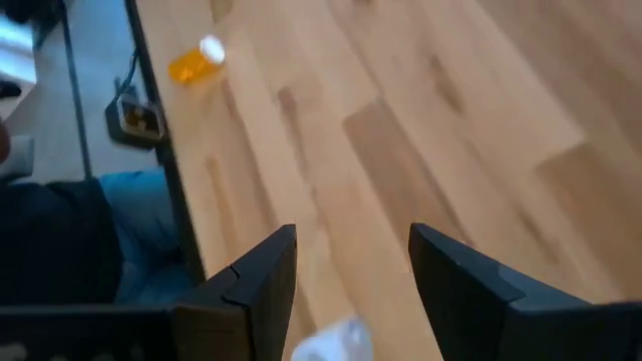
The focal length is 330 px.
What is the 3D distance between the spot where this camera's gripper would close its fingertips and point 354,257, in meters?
0.143

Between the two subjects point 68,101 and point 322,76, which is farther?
point 68,101

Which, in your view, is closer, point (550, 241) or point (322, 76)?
point (550, 241)

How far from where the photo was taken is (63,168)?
2048 millimetres

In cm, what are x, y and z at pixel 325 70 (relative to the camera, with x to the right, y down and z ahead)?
(-0.2, -9.6, 28.4)

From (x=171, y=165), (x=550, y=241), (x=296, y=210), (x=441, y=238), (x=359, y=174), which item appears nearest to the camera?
(x=441, y=238)

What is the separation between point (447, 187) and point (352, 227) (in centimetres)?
7.6

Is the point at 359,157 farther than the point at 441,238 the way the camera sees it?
Yes

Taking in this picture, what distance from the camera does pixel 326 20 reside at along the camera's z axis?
292mm

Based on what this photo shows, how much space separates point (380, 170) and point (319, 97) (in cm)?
8.7

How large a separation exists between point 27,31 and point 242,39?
10.741ft

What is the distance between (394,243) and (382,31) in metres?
0.170

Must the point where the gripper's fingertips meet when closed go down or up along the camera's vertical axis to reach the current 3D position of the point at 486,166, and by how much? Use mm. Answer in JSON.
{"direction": "up", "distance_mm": 27}

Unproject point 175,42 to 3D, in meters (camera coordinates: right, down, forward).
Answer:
(-0.183, -0.166, 0.388)

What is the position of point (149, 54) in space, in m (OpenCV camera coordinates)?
(-0.224, -0.158, 0.406)

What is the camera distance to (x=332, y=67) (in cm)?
28.1

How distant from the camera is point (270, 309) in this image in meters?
0.071

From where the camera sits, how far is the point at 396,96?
251 millimetres

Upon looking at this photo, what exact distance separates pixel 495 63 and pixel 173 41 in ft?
1.167

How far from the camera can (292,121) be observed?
29.2cm

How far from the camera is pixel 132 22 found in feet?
1.436

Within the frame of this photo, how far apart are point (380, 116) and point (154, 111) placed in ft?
0.850

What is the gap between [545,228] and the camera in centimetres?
19.5

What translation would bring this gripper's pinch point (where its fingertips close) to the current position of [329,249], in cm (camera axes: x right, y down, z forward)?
(-0.9, 3.6, 14.7)

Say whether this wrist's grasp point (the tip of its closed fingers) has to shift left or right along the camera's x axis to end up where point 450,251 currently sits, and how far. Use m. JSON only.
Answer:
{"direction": "right", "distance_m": 0.021}

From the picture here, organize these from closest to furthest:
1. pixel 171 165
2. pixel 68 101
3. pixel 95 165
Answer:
pixel 171 165
pixel 95 165
pixel 68 101

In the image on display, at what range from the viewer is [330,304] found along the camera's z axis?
248mm
